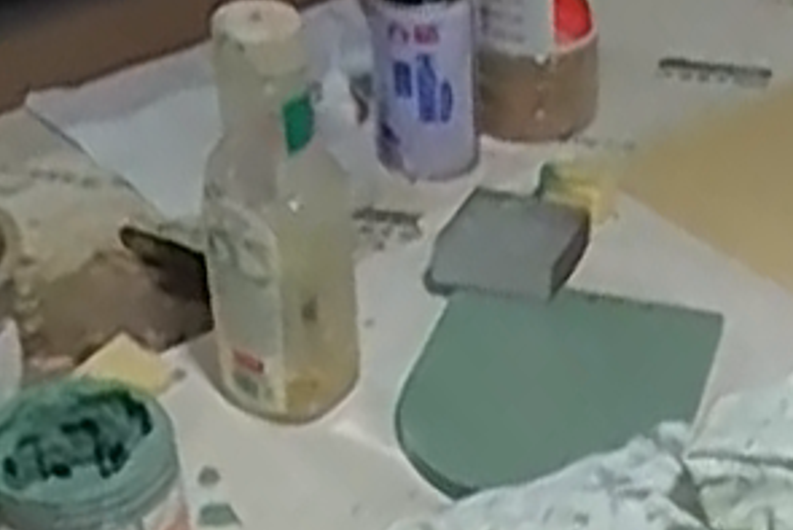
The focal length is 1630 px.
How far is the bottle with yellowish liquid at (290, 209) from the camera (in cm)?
75.5
